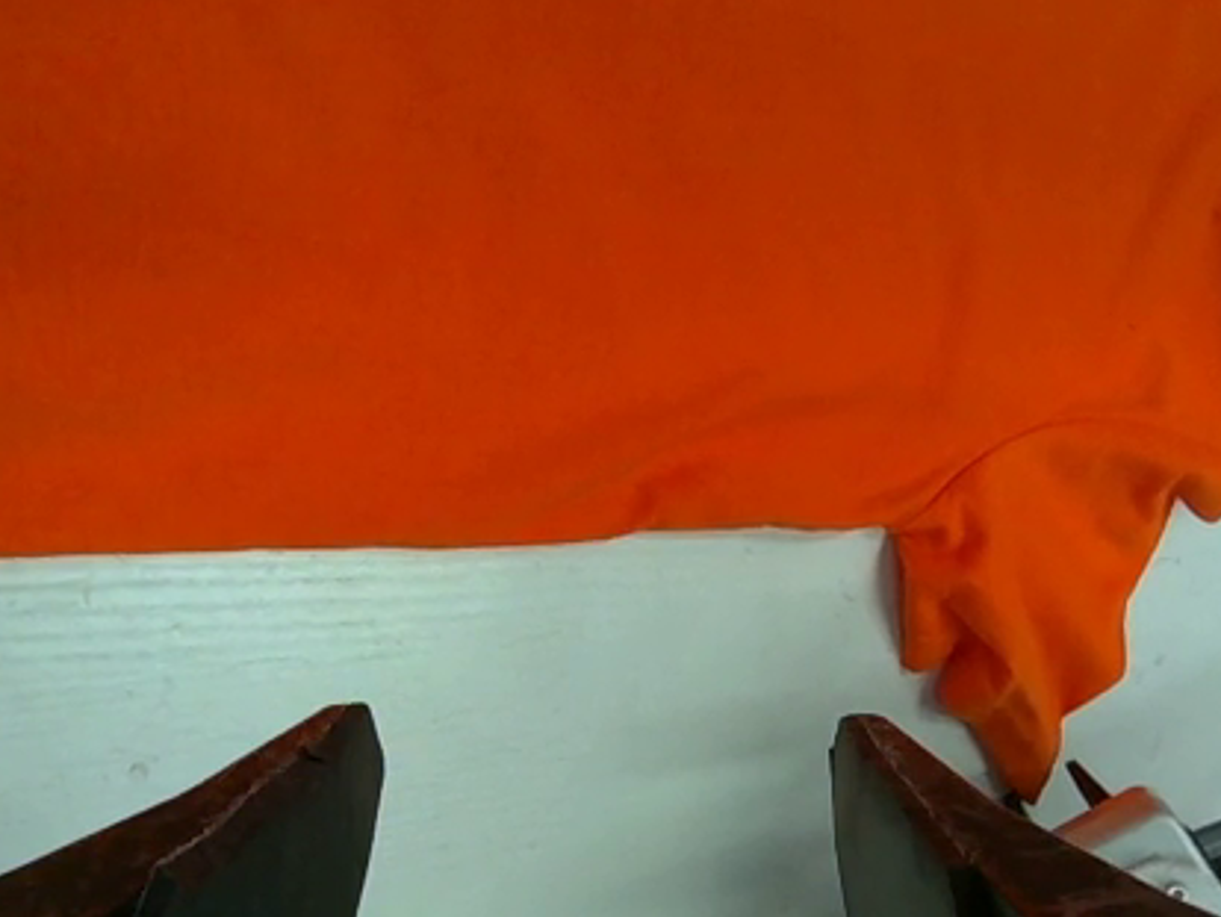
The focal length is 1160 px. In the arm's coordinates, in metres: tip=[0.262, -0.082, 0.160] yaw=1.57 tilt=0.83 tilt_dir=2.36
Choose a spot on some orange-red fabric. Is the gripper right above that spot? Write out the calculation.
Orange-red fabric: at (163, 216)
Where the gripper would land: (231, 517)
Gap right in the image ≈ -0.007 m
Gap up in the image ≈ 0.064 m
Image right, in the arm's axes = (cos(yaw), sin(yaw)) = (cos(1.57), sin(1.57)) = (0.001, 1.000)
Image up, in the arm's axes = (-sin(yaw), cos(yaw)) = (-1.000, 0.001)
Move = gap right · image right + gap up · image up = -0.007 · (0.001, 1.000) + 0.064 · (-1.000, 0.001) = (-0.064, -0.007) m
Target = tip + move = (0.262, -0.082) + (-0.064, -0.007) = (0.198, -0.089) m
Length of the move = √((-0.064)² + (-0.007)²) = 0.064 m
Lined up (within 0.02 m)? 0.064 ≥ 0.02, so no
